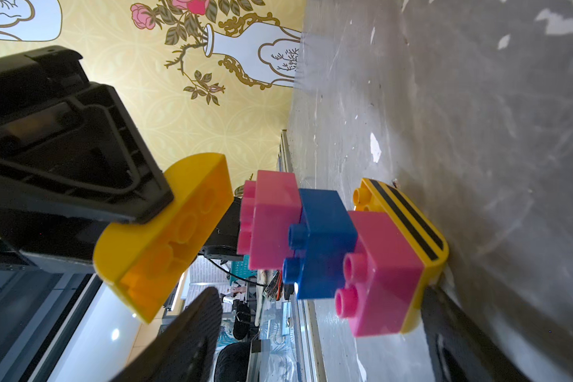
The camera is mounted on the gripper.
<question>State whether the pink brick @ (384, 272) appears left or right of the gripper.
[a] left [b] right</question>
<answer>b</answer>
